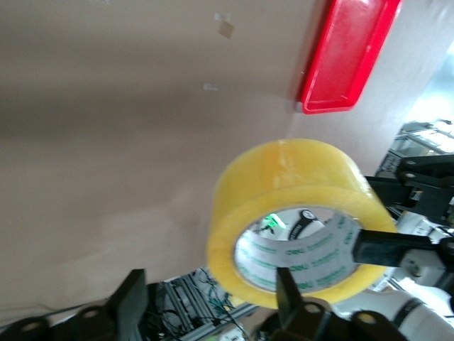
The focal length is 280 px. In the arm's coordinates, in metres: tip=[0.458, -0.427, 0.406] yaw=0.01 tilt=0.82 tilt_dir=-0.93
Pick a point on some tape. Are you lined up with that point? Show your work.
Tape: at (284, 182)
Where the gripper would land if lowered vertically: (78, 68)
Offset right in the picture ≈ 0.078 m
Offset up in the picture ≈ 0.015 m, ignoring height (the point only appears below the landing spot because of the viewpoint)
Picture right, in the arm's axes = (cos(yaw), sin(yaw)) = (cos(0.01), sin(0.01)) = (1.000, 0.010)
Picture up, in the arm's axes = (-sin(yaw), cos(yaw)) = (-0.010, 1.000)
Move = offset right × picture right + offset up × picture up = 0.078 × (1.000, 0.010) + 0.015 × (-0.010, 1.000) = (0.078, 0.016) m
New position = tip + move = (0.458, -0.427) + (0.078, 0.016) = (0.536, -0.411) m
Distance to move = √(0.078² + 0.016²) = 0.080 m
Lined up (within 0.02 m)? 0.080 ≥ 0.02, so no
